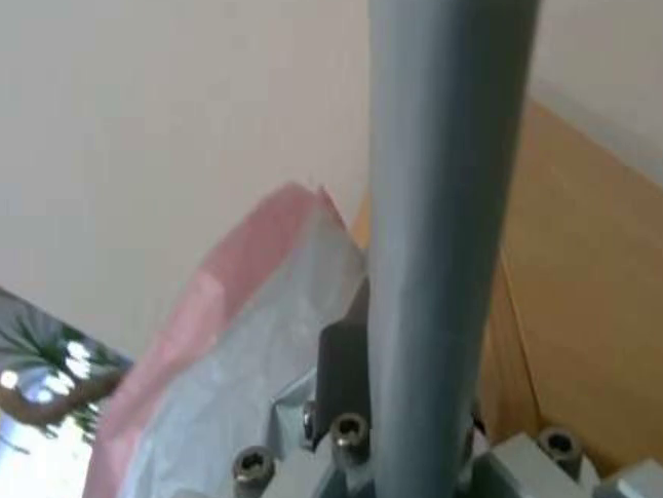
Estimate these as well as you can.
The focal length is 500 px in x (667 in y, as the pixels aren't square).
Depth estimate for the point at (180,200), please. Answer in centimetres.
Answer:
It's 53.0 centimetres away.
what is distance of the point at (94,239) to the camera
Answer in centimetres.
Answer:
It's roughly 55.8 centimetres from the lens.
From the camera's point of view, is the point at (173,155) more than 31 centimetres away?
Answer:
yes
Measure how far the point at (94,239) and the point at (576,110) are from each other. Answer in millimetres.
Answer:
approx 507 millimetres
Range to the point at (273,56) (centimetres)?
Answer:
Around 46.7 centimetres.
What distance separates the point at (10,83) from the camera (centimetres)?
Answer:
Somewhere near 50.0 centimetres.
